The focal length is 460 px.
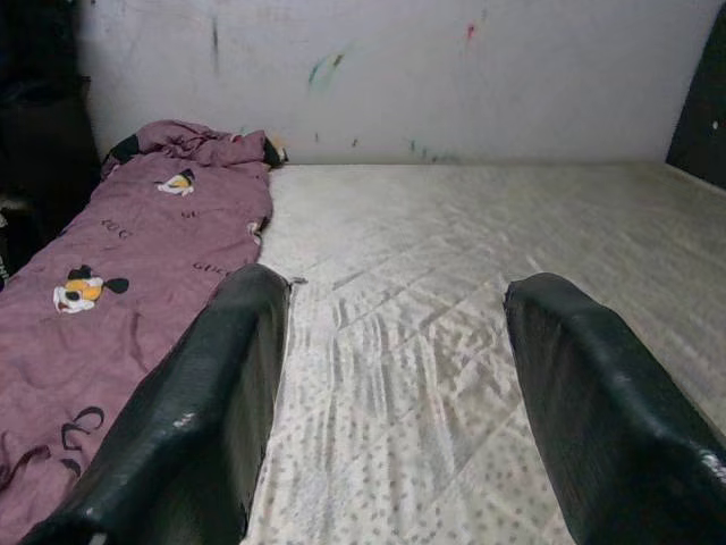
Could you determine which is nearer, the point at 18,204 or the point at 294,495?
the point at 294,495

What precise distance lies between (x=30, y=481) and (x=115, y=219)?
680 millimetres

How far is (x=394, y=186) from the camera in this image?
1.290m

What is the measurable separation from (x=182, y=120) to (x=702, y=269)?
1377mm

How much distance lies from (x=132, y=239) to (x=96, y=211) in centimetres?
17.6

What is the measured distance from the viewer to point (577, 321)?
2.94 inches

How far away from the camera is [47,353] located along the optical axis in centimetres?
65.5

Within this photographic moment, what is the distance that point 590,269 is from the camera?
0.903 meters

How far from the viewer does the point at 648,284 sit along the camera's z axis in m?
0.861

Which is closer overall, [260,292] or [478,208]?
[260,292]

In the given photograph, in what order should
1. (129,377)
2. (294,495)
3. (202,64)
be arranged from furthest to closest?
1. (202,64)
2. (129,377)
3. (294,495)

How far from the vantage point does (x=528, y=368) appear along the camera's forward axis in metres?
0.093

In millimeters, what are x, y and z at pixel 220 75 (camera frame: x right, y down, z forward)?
(-406, -551, 1331)

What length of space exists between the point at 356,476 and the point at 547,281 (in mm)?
477

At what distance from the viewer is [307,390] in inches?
24.43

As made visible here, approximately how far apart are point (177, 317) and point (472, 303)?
1.593ft

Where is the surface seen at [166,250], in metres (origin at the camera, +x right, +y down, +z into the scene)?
(-0.384, -0.032, 0.908)

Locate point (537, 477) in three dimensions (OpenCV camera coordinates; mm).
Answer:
(195, 233, 508)

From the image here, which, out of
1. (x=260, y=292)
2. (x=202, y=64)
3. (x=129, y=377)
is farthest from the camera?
(x=202, y=64)

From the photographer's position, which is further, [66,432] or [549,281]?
[66,432]

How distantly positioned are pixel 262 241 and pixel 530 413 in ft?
3.077

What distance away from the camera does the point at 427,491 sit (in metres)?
0.494

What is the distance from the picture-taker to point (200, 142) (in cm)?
133.8
